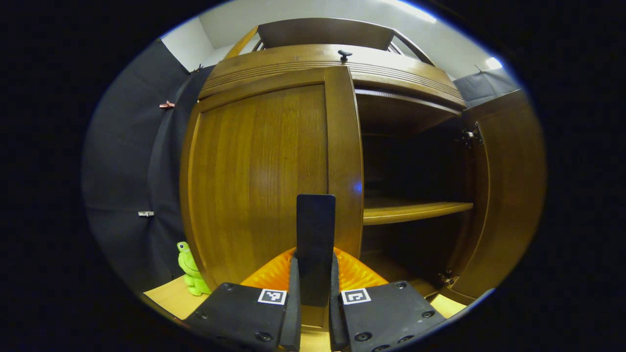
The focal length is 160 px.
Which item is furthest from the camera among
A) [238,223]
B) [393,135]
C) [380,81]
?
[393,135]

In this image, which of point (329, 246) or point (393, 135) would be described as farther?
point (393, 135)

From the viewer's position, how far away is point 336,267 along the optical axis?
0.315ft

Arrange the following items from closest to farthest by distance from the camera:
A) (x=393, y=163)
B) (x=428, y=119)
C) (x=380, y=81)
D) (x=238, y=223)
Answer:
(x=238, y=223), (x=380, y=81), (x=428, y=119), (x=393, y=163)

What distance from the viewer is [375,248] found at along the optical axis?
21.82 inches

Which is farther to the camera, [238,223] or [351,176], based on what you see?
[238,223]

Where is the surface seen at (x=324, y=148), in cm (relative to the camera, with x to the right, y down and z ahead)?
(1.3, -3.6, 16.5)

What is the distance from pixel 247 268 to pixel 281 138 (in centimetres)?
20.2

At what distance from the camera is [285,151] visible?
17.3 centimetres

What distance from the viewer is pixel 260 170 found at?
0.571 feet

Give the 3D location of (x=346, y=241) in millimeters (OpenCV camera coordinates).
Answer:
(36, 75, 148)

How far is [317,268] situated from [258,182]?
121mm

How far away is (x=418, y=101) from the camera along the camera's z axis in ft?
0.684

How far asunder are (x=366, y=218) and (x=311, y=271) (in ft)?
0.414

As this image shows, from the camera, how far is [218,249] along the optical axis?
18.1 centimetres

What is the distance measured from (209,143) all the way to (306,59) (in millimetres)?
238

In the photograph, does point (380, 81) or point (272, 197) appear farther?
point (380, 81)

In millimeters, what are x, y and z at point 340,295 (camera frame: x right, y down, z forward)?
(15, 72, 61)

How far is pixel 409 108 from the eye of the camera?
0.241 meters

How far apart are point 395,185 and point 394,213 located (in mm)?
390

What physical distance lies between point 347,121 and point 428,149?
360 millimetres

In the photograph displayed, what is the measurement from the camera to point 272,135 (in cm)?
17.7

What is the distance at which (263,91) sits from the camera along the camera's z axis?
0.181 m
